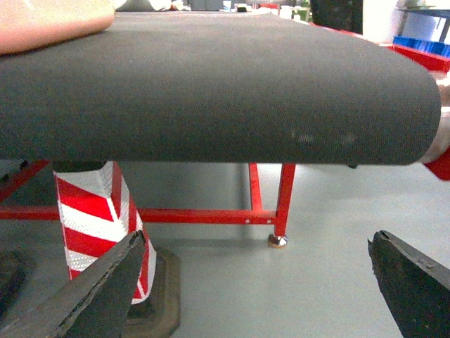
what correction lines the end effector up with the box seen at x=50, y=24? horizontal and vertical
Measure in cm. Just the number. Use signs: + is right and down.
[-19.8, -6.0]
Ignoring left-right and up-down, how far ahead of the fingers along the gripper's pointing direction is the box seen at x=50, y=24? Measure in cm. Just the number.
25.1
